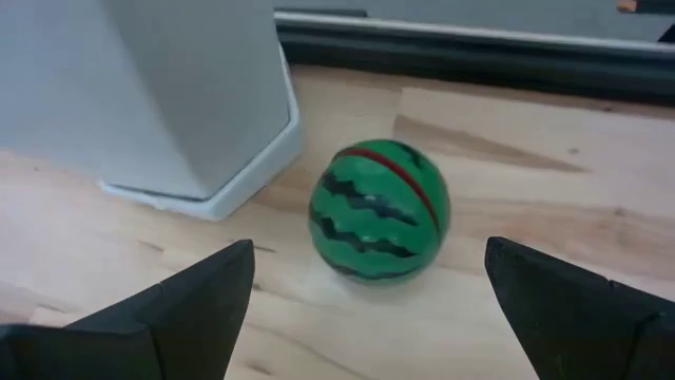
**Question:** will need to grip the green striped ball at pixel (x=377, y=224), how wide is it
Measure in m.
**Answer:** About 0.060 meters.

